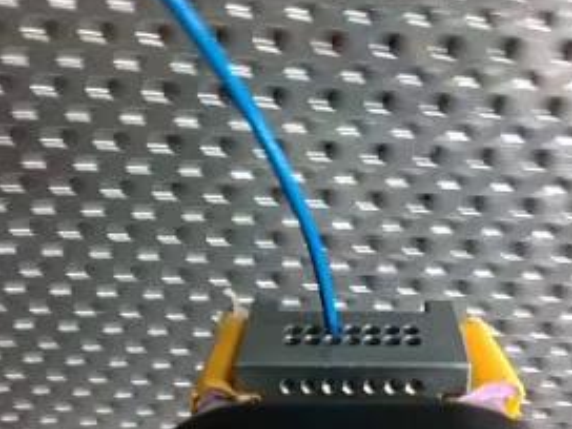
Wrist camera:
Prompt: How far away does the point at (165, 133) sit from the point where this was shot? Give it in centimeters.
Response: 24.7

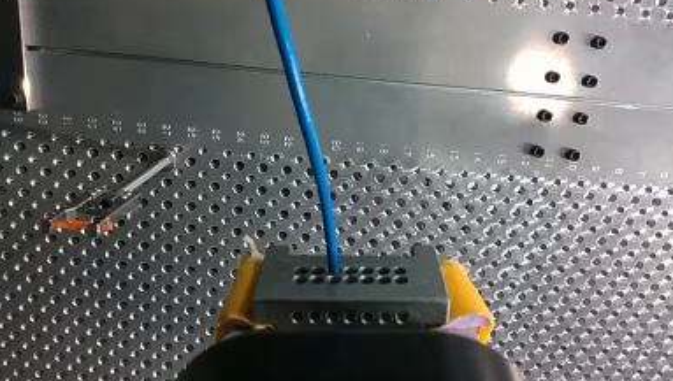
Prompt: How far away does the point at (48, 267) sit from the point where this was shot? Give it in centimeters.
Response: 47.3

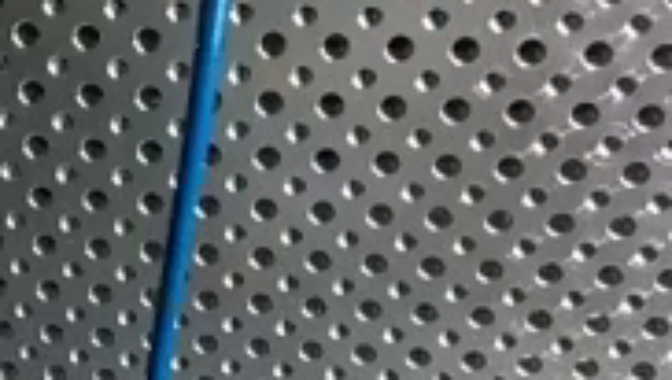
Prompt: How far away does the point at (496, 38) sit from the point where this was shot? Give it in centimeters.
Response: 36.4

